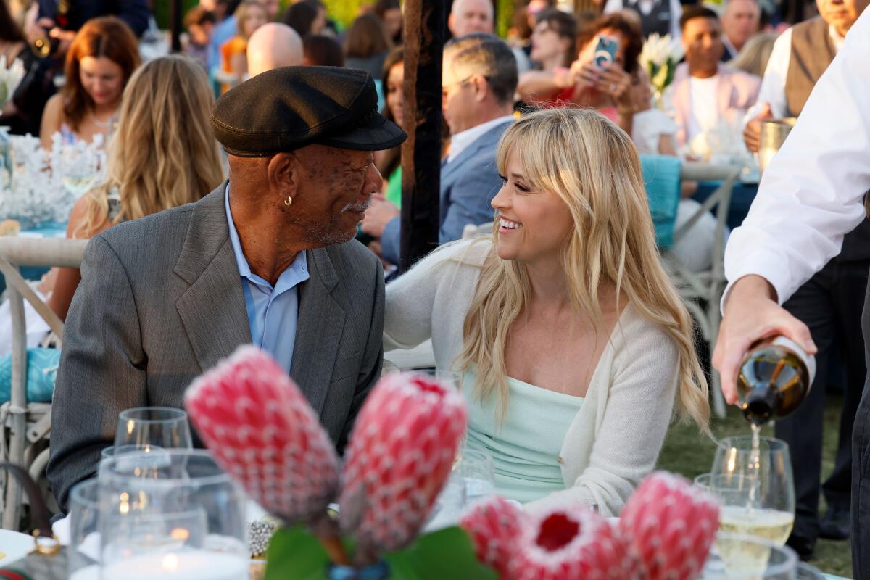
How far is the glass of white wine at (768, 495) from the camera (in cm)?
225.4
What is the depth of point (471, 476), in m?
2.333
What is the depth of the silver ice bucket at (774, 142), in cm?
384.5
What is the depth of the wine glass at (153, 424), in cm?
231.3
